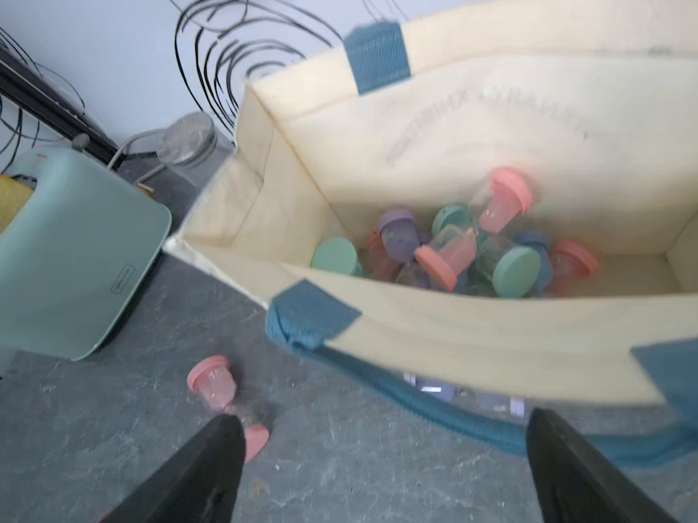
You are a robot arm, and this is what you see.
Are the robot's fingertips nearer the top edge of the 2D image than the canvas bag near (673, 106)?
No
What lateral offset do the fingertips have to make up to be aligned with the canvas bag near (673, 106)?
Right by 161 millimetres
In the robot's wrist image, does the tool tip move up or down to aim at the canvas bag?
Up
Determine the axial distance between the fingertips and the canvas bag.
About 136 millimetres
